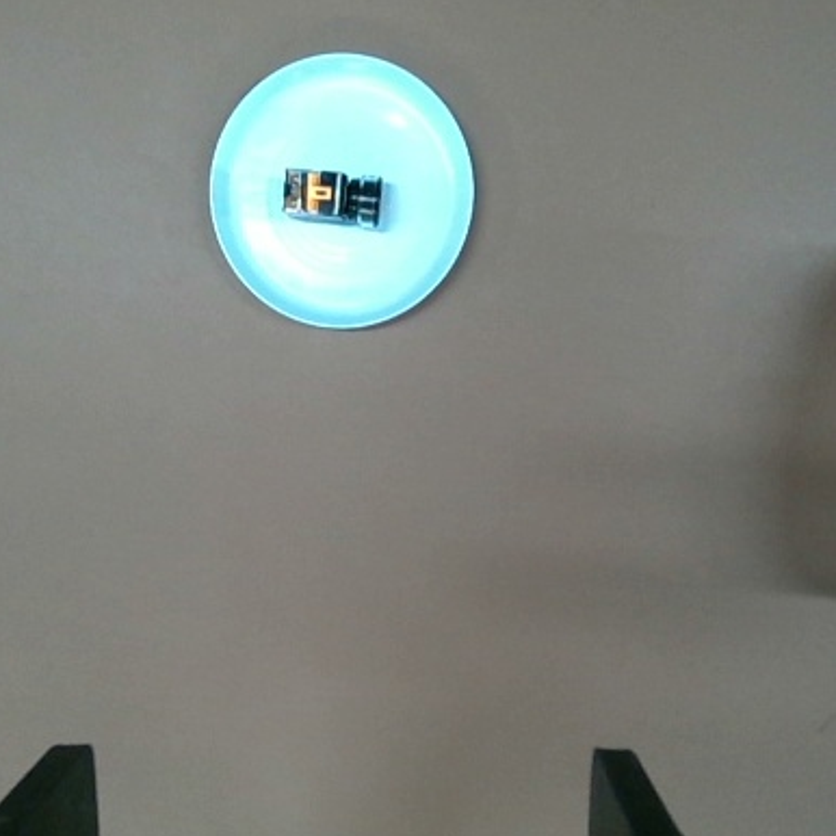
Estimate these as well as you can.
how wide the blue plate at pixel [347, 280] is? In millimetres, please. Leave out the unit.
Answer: 188
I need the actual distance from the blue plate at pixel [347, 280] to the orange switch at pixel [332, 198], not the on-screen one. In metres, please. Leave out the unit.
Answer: 0.060
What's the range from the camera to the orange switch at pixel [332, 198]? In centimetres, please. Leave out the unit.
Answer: 57.3
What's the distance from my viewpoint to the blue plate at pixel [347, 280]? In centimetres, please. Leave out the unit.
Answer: 60.7
